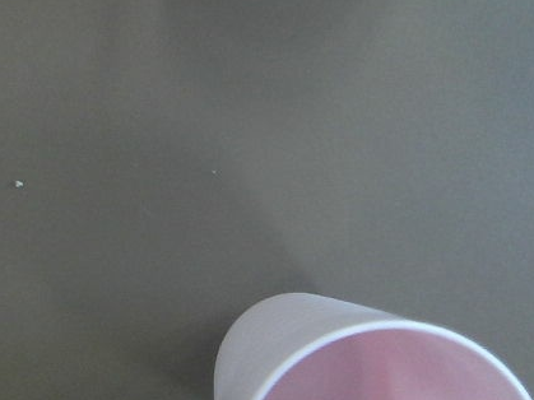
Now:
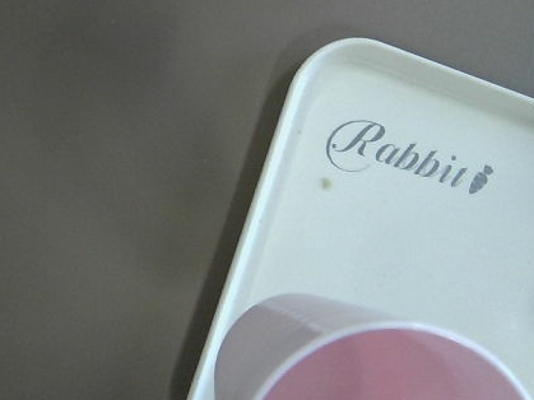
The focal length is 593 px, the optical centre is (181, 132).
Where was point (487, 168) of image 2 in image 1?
out of view
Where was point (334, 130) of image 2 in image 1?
out of view
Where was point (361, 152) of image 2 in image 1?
out of view
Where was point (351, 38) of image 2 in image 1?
out of view
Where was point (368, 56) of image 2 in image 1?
out of view
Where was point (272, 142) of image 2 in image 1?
out of view
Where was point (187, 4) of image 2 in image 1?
out of view
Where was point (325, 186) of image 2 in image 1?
out of view
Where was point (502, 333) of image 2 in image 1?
out of view
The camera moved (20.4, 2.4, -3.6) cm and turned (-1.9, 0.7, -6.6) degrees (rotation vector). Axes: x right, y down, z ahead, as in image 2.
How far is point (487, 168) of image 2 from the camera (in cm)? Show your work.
Same point in image 1: out of view, so can't triangulate
Depth ≈ 30.2 cm
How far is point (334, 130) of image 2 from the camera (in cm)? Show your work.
Same point in image 1: out of view, so can't triangulate
Depth ≈ 29.2 cm
